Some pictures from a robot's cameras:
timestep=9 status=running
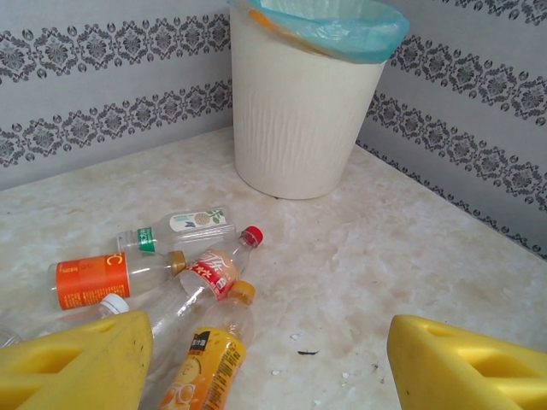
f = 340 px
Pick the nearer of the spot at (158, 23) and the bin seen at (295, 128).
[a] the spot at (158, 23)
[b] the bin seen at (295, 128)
b
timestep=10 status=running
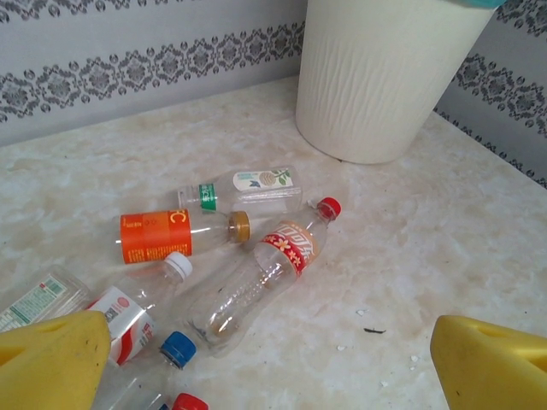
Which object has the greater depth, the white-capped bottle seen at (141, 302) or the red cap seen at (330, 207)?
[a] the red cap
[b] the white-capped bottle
a
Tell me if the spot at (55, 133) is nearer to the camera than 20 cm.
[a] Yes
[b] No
b
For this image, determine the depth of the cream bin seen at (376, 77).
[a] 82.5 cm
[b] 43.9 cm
b
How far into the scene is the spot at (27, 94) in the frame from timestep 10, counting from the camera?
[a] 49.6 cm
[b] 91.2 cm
a
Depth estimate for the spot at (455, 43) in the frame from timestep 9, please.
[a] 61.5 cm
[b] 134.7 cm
a
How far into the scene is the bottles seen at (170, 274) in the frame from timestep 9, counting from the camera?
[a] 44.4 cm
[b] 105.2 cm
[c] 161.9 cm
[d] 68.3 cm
a
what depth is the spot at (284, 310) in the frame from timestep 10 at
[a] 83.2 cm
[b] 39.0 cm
b
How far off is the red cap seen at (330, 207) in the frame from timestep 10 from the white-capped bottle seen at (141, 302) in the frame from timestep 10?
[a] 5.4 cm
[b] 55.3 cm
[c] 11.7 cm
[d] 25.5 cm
d
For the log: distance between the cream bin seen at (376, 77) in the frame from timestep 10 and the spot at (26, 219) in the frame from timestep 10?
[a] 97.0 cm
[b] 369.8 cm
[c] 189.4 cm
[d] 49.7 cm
d
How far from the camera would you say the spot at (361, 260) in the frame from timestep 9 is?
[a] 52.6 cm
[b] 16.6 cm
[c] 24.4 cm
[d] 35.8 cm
a
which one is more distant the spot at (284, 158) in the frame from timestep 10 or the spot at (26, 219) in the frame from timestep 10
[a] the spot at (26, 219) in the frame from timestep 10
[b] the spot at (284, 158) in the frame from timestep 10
b
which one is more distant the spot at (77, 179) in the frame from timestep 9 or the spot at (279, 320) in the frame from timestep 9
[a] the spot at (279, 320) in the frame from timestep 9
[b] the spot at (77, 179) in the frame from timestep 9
b
